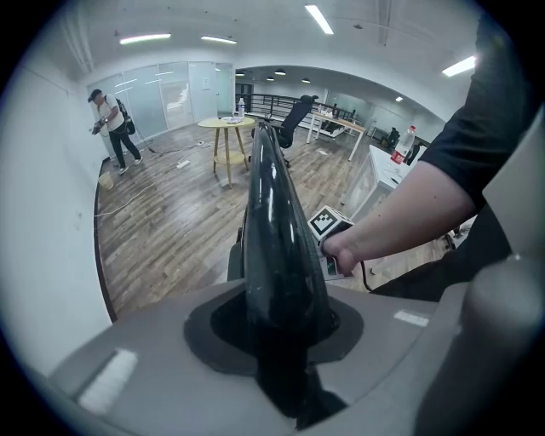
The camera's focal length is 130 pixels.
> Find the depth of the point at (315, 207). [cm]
137.6cm
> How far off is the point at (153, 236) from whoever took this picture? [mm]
934mm
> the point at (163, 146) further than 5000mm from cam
nope
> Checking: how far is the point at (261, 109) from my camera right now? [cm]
415.7cm
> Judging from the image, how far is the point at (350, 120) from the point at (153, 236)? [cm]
658.8cm
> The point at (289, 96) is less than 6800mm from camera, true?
yep
